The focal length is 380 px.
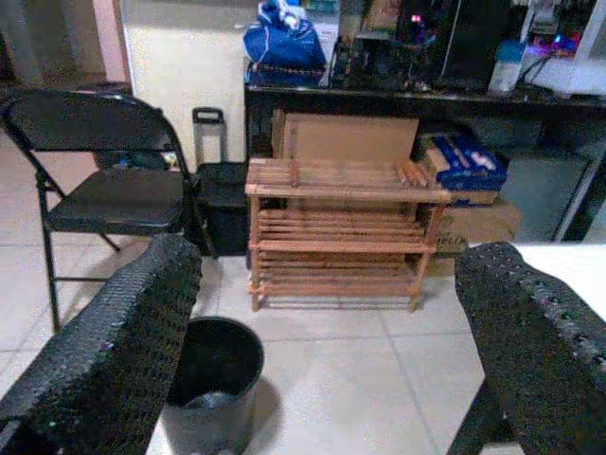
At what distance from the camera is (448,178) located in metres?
1.26

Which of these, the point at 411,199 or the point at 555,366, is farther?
the point at 411,199

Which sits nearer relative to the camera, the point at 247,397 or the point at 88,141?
the point at 247,397

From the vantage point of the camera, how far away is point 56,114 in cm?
87.4

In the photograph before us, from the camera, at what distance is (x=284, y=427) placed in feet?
2.99

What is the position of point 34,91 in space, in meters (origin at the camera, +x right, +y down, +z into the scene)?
(-0.586, -0.287, 0.834)

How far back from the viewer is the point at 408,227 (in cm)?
130.5

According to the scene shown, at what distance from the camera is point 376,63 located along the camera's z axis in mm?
1325

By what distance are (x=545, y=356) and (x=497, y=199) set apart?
1474 millimetres

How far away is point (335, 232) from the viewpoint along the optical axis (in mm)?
1229

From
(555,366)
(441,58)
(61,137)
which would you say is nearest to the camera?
(555,366)

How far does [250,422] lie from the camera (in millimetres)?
831

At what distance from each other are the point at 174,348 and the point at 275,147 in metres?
1.22

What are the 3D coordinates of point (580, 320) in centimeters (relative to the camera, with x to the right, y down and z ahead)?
(4.7, 1.6, 6.4)

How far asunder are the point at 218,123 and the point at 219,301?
33.59 inches

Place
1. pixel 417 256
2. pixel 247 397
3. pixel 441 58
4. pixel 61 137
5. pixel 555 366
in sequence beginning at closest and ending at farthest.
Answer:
pixel 555 366
pixel 247 397
pixel 61 137
pixel 441 58
pixel 417 256

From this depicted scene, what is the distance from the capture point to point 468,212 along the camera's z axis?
1.33 m

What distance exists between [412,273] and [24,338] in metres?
1.24

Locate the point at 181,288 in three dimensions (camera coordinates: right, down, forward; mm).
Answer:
(-27, 14, 84)

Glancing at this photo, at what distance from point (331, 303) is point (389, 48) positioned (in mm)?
893

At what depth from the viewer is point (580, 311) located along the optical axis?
2.59 inches

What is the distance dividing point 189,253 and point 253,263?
1066 millimetres

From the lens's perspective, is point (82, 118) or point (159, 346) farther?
point (82, 118)
